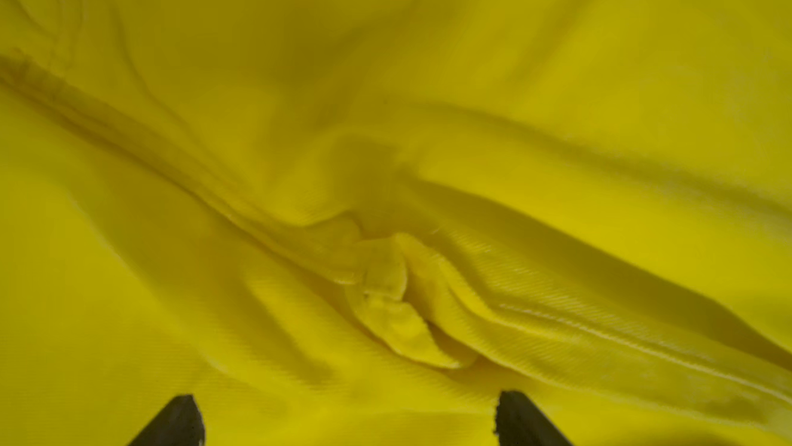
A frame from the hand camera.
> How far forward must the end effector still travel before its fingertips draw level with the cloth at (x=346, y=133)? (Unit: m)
0.084
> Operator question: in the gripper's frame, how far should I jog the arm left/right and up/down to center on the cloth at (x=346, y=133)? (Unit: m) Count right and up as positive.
0.004, 0.036
